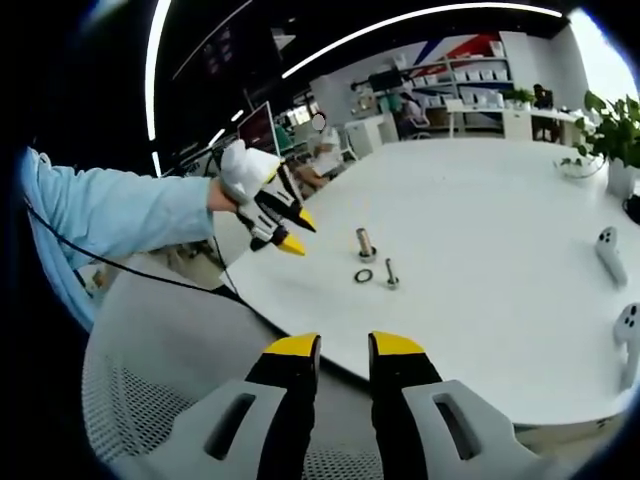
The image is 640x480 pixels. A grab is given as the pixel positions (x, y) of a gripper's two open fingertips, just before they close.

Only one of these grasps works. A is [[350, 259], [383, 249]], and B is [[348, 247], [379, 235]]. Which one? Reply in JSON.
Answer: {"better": "B", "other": "misses"}

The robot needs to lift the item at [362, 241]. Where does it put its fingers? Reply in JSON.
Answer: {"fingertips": [[353, 246], [375, 240]]}

